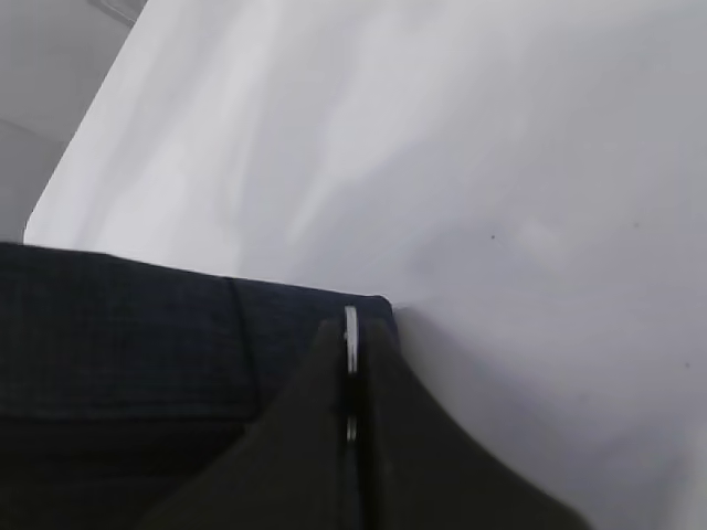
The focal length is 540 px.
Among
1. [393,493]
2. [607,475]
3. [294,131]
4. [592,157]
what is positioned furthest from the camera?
[294,131]

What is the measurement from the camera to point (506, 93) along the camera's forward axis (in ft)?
0.59

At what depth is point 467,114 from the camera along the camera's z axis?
190 millimetres

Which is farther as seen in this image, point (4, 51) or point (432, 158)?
point (4, 51)

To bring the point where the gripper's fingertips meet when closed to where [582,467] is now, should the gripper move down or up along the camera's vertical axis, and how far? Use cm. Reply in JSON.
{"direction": "down", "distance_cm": 2.7}

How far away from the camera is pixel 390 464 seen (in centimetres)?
6.9

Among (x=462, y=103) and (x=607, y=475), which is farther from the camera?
(x=462, y=103)

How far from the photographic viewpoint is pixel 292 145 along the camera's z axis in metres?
0.27

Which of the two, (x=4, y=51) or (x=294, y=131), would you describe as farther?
(x=4, y=51)

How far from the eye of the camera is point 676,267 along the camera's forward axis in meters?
0.13

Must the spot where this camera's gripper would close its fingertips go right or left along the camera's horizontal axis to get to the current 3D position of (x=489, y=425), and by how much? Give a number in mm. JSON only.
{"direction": "right", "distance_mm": 38}

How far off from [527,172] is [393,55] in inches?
3.68

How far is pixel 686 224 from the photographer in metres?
0.13

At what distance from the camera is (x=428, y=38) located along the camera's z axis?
0.22 m

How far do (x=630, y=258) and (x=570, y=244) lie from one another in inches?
0.64

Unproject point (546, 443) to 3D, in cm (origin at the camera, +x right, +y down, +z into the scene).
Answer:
(4.8, 5.0, 13.8)

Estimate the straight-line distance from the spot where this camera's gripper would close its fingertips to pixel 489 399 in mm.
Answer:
54

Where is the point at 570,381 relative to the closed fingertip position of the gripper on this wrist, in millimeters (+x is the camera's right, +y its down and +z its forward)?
(55, 9, 17)

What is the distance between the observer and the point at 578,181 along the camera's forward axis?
0.15m

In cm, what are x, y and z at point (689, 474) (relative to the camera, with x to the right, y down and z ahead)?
(7.0, 4.8, 11.4)

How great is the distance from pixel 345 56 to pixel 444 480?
0.22 metres

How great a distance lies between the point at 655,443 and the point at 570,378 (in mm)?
24

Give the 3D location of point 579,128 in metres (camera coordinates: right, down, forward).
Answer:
(0.064, -0.033, 0.157)

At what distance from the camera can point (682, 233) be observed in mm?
129

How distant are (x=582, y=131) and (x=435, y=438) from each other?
0.372ft

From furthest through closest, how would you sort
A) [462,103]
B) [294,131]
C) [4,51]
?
1. [4,51]
2. [294,131]
3. [462,103]

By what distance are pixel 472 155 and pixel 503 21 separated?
5.0 cm
